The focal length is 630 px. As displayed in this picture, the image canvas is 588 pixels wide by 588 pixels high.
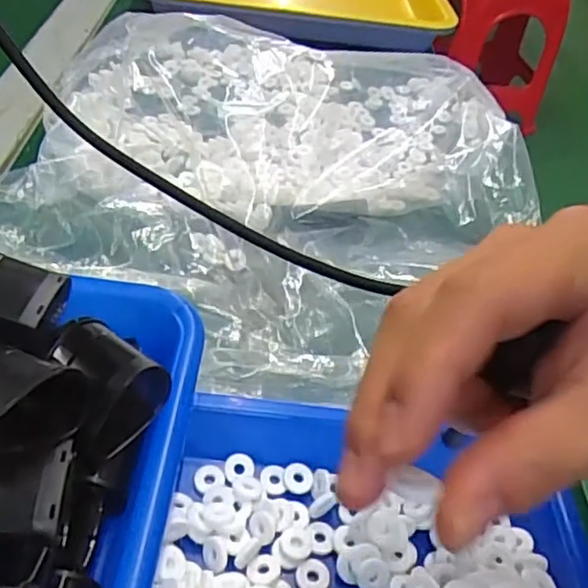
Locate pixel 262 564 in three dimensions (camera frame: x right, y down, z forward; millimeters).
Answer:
(-13, 108, 257)

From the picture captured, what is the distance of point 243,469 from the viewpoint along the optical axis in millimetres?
284

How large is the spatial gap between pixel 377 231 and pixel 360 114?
0.558 feet

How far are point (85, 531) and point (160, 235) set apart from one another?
0.631ft

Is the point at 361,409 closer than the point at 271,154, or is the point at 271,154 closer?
the point at 361,409

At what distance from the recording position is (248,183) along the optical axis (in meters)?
0.440

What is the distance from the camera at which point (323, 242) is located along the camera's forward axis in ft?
1.264

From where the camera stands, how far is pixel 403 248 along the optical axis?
1.318 ft

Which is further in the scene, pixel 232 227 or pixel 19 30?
pixel 19 30

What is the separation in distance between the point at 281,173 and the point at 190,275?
14.0 cm

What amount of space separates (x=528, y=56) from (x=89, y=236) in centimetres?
225.7

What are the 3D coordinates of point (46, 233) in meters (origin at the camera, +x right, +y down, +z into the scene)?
(-0.143, -0.035, 0.358)

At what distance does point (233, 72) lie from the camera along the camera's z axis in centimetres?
55.4

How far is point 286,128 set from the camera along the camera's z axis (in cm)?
50.0

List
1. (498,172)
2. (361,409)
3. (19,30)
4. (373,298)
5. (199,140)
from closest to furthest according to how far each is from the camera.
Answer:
(361,409)
(373,298)
(498,172)
(199,140)
(19,30)

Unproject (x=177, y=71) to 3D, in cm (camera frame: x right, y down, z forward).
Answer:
(-10.1, -19.4, 54.1)

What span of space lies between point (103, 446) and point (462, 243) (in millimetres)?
272

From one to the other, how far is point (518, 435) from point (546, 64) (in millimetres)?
2370

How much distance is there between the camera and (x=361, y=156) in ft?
1.599

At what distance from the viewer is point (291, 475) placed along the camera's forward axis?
28.6cm

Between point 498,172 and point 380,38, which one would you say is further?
point 380,38

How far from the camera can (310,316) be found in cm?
35.8

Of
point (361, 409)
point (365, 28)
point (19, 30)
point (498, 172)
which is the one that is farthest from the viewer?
point (19, 30)
